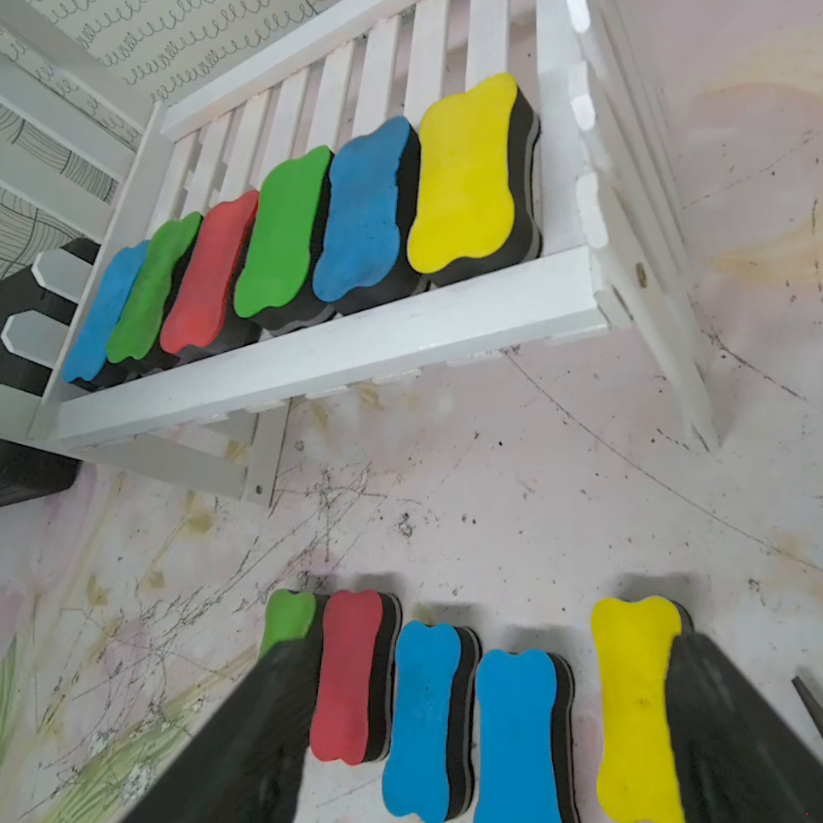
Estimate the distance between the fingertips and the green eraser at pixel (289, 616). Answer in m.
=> Around 0.261m to the green eraser at pixel (289, 616).
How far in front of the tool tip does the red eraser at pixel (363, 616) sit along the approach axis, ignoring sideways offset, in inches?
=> Approx. 5.6in.
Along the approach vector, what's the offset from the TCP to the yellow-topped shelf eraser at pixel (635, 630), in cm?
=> Approximately 9.4cm.
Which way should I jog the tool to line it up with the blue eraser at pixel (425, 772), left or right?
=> Left, I think.
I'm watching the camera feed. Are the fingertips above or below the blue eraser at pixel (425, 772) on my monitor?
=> The fingertips appear above the blue eraser at pixel (425, 772) in the image.
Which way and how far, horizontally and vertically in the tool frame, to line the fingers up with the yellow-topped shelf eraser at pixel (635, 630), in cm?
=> It's 6.0cm right and 11.0cm down.
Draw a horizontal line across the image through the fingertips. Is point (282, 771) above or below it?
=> In the image, point (282, 771) is below the fingertips.
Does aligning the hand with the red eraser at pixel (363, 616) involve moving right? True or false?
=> False.
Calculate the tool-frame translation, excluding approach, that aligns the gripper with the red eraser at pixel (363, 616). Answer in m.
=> Move 0.063m left and 0.162m down.
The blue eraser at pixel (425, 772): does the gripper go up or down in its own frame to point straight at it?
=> It's down in the gripper's frame.
